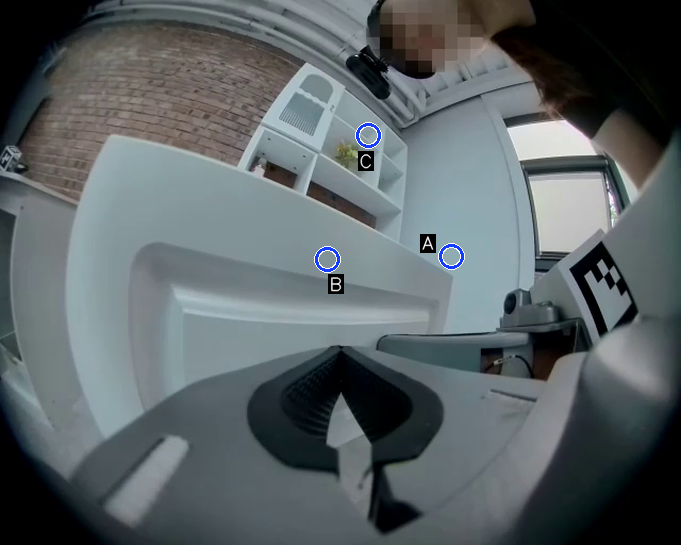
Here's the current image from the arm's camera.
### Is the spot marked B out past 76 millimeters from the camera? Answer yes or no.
Yes.

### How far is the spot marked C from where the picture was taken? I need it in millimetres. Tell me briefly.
About 1056 millimeters from the camera.

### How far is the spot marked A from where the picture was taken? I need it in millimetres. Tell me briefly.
1026 millimeters, roughly.

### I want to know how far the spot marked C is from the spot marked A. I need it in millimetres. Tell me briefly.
1134 millimeters or so.

